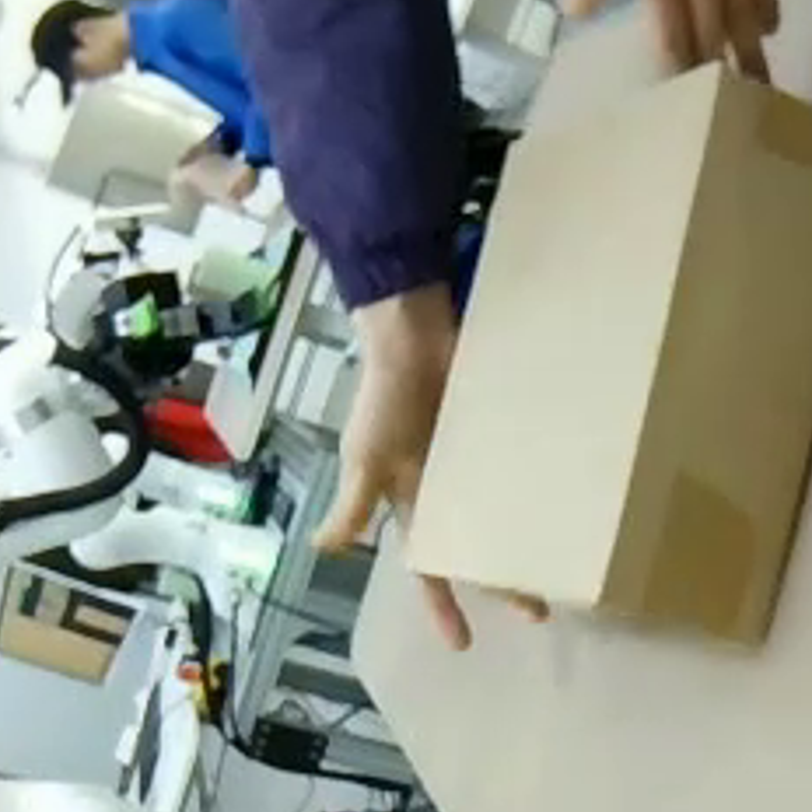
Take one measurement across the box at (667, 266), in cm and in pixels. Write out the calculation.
True span ≈ 23.6 cm
Edges: (582, 608), (717, 68)
Span in the image = √((717 - 582)² + (608 - 68)²) = 557 px
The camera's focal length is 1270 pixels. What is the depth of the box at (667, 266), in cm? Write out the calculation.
Distance = focal length · true span / span in the image = 1270 · 23.6 / 557 = 53.8 cm
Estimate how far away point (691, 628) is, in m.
0.53
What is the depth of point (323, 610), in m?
2.49
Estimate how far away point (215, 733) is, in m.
2.49
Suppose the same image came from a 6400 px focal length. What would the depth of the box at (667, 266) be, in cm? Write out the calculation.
Distance = focal length · true span / span in the image = 6400 · 23.6 / 557 = 271.2 cm
